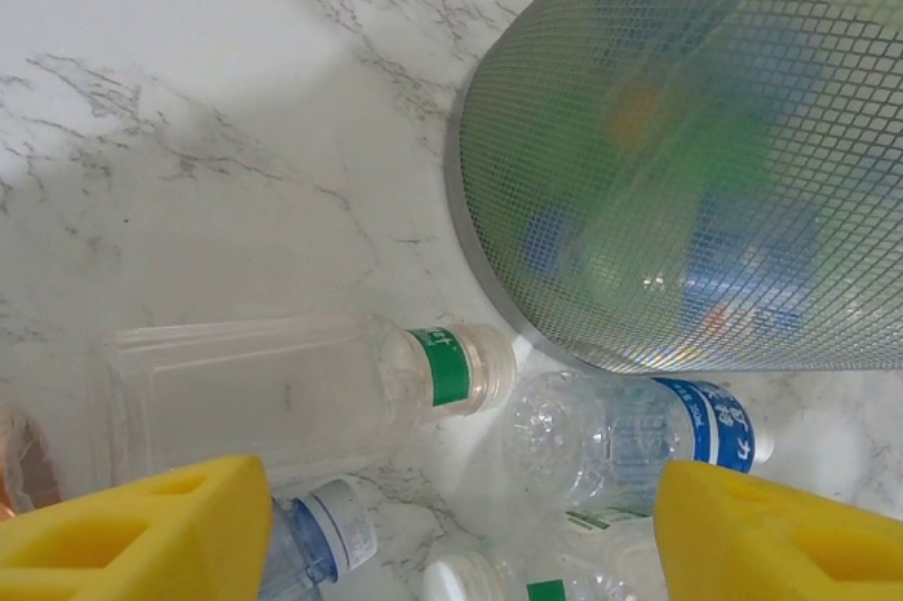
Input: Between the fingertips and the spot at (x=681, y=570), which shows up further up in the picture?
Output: The fingertips.
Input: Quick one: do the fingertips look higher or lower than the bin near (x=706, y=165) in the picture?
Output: Lower.
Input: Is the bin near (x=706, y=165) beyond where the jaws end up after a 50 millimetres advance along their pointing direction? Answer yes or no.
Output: Yes.
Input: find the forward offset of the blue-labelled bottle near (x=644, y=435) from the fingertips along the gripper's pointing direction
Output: Approx. 16.0 centimetres.
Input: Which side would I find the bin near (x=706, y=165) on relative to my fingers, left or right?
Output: Right.
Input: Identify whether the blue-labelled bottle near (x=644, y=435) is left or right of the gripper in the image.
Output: Right.
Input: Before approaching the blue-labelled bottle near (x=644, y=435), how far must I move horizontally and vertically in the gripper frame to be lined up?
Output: 8.9 centimetres to the right and 13.2 centimetres down.
